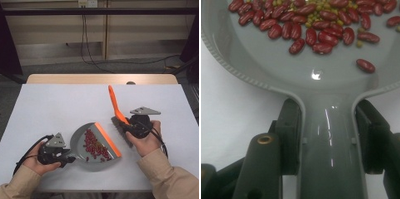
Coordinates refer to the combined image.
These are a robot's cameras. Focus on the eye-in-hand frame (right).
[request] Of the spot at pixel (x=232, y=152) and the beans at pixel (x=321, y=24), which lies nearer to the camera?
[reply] The spot at pixel (x=232, y=152), I think.
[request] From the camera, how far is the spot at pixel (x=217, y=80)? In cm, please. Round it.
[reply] Around 14 centimetres.
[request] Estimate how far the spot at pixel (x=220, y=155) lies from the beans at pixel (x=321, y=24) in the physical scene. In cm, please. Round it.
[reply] Best guess: 13 centimetres.
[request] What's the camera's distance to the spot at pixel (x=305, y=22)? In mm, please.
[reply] The camera is 164 millimetres from the spot at pixel (x=305, y=22).
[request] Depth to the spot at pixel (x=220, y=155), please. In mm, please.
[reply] Depth: 115 millimetres.
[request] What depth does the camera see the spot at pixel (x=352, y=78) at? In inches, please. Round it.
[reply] Somewhere near 5 inches.
